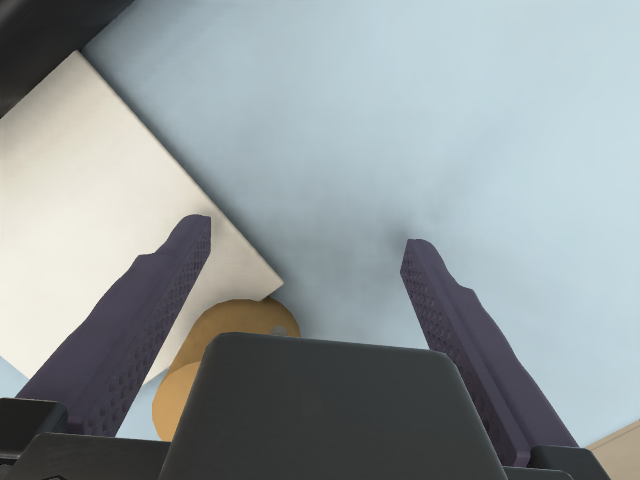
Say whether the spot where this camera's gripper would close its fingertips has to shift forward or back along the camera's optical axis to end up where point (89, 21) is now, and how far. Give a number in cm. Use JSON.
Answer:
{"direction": "back", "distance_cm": 2.4}

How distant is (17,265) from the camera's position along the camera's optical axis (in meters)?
0.186

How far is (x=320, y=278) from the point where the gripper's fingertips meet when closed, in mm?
33

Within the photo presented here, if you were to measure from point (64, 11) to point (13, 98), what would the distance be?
0.163 ft

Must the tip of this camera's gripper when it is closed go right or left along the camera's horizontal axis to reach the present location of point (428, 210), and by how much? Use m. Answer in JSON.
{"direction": "right", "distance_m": 0.055}

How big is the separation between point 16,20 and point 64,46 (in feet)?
0.105

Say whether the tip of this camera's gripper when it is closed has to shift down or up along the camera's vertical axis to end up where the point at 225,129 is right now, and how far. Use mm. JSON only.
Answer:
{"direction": "up", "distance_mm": 50}

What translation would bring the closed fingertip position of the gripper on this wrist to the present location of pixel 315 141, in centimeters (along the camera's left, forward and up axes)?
(-0.3, 0.7, 4.5)

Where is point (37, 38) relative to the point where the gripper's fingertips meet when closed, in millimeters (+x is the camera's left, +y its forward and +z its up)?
(89, -36, 69)

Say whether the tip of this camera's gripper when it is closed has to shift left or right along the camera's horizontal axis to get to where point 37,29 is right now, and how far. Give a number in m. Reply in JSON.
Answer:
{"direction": "left", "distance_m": 0.086}

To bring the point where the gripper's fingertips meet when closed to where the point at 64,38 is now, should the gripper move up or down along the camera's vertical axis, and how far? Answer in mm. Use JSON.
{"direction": "up", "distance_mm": 74}

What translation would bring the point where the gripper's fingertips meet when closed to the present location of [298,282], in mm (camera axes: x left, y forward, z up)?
(6, 29, -19)

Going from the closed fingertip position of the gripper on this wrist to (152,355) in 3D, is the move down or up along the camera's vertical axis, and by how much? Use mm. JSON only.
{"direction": "down", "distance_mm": 28}

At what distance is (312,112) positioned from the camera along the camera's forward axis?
0.171 metres

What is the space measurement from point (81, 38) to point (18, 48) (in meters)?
0.026

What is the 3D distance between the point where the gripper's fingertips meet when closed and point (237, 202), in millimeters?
42

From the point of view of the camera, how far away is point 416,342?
0.209m

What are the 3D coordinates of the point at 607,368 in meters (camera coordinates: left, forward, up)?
(-0.154, 0.214, -0.069)

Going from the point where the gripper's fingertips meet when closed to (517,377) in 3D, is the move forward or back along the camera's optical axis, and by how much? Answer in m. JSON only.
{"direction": "back", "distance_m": 0.073}

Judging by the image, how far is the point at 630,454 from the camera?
4.027ft
